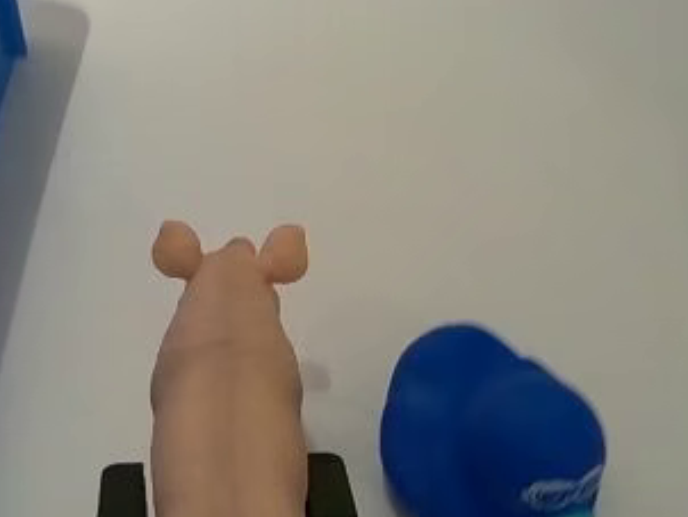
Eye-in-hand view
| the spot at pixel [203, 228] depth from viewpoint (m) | 0.244 |
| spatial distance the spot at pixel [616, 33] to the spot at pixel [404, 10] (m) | 0.069 |
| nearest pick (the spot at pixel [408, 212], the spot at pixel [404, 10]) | spot at pixel [408, 212] |
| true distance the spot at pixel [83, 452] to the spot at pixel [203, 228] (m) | 0.072 |
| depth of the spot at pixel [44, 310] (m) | 0.222 |
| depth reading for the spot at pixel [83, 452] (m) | 0.201 |
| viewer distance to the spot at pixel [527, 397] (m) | 0.181 |
